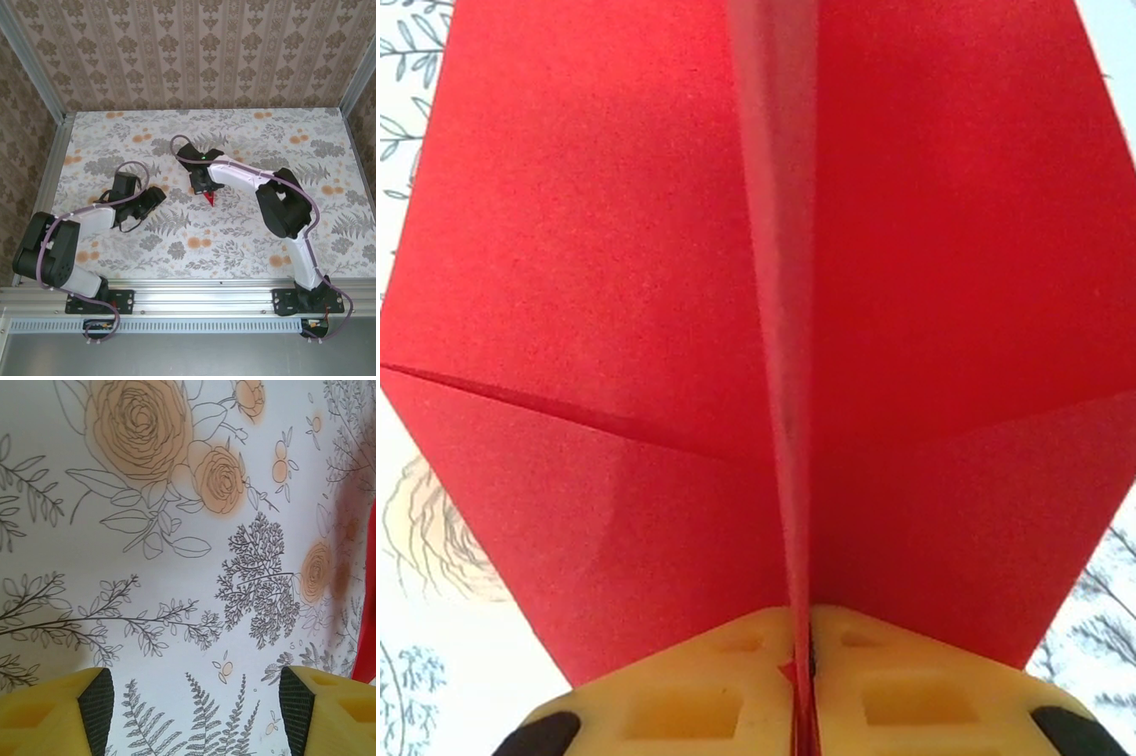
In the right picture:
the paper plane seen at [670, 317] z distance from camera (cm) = 9.3
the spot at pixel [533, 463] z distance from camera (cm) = 9.1
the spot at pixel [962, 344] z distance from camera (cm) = 8.5
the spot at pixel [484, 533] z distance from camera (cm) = 9.3
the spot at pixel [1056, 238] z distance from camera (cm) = 8.4
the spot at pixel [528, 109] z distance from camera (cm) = 9.1
